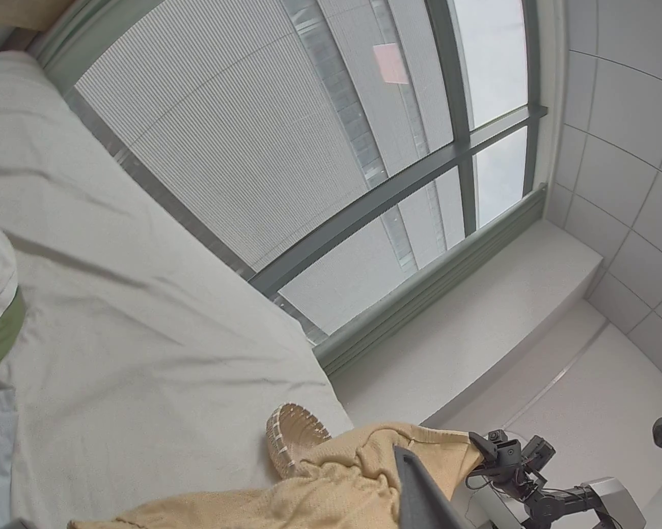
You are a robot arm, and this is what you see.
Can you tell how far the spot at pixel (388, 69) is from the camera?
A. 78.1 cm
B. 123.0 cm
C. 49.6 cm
B. 123.0 cm
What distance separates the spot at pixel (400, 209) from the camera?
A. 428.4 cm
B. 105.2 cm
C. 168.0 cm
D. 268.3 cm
C. 168.0 cm
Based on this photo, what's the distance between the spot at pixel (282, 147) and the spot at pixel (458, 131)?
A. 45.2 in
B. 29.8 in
A. 45.2 in
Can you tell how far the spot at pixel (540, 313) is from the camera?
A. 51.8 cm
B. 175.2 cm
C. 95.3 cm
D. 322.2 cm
B. 175.2 cm
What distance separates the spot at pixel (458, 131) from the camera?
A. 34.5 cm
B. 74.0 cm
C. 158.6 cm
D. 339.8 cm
C. 158.6 cm
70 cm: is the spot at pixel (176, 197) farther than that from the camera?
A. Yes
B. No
A. Yes
